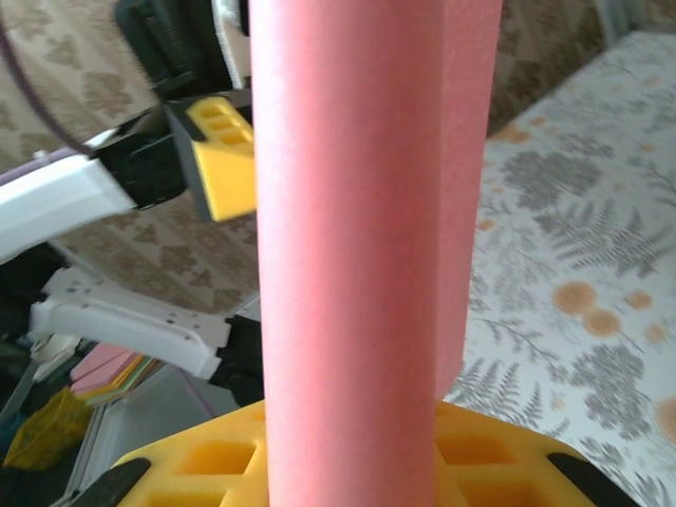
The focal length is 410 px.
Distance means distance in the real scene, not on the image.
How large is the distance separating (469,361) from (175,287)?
589 millimetres

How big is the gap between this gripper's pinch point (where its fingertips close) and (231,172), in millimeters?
107

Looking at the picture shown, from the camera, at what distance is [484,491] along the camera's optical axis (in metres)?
0.059

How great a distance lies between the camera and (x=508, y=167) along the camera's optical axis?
2.063 feet

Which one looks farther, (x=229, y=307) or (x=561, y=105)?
(x=229, y=307)

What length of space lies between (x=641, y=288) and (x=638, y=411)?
0.402 ft

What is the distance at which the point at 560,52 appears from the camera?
729 millimetres

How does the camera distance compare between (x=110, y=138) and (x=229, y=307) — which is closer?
(x=110, y=138)

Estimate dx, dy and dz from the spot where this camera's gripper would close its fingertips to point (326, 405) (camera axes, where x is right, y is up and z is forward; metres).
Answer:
(-0.003, 0.018, -0.046)

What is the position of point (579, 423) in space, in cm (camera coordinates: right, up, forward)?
(20.6, -14.7, 35.2)

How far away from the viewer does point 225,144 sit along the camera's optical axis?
164mm

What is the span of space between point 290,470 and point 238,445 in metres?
0.024

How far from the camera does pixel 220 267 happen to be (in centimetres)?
80.8

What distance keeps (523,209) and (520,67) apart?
331 millimetres

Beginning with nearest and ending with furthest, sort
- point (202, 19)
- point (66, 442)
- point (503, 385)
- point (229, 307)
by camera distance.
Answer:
point (202, 19)
point (503, 385)
point (229, 307)
point (66, 442)

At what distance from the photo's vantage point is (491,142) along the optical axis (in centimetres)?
70.0

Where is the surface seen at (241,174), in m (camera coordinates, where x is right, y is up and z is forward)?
(-0.040, 0.031, 0.163)

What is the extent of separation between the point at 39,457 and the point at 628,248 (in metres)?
3.280

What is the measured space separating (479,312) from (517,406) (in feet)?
0.407

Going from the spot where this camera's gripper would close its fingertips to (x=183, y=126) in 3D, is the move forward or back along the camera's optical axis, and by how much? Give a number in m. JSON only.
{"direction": "forward", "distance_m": 0.076}

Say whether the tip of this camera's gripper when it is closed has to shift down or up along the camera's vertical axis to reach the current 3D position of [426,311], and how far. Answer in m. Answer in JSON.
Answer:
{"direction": "up", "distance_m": 0.029}

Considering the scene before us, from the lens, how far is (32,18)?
56.4cm

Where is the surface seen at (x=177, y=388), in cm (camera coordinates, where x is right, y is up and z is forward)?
(-31.1, -25.8, 78.2)

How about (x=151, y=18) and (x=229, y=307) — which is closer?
(x=151, y=18)

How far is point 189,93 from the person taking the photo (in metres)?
0.298

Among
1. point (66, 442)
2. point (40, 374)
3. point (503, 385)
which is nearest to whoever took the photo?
point (503, 385)

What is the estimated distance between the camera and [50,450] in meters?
2.511
